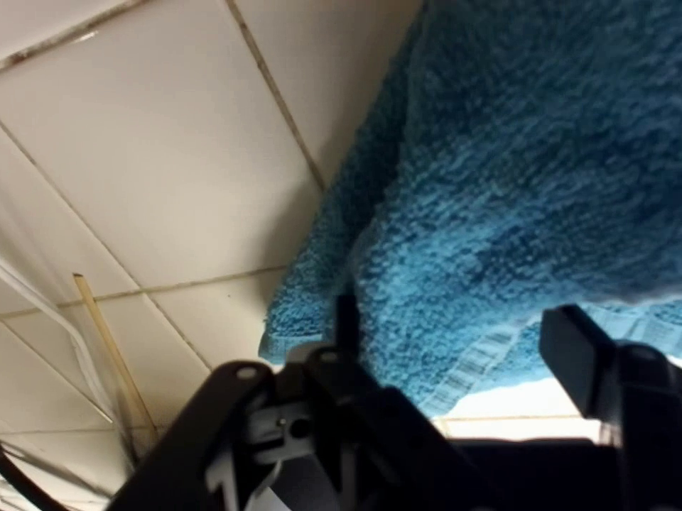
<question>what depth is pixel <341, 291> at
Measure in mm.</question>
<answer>It's roughly 168 mm from the lens.</answer>
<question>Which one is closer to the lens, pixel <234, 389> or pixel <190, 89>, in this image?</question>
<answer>Pretty sure it's pixel <234, 389>.</answer>
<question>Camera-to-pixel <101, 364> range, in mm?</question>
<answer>About 309 mm from the camera.</answer>
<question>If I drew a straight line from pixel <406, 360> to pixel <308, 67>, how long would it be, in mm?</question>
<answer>I get 92 mm.</answer>
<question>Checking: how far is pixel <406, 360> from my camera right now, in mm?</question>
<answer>153 mm.</answer>
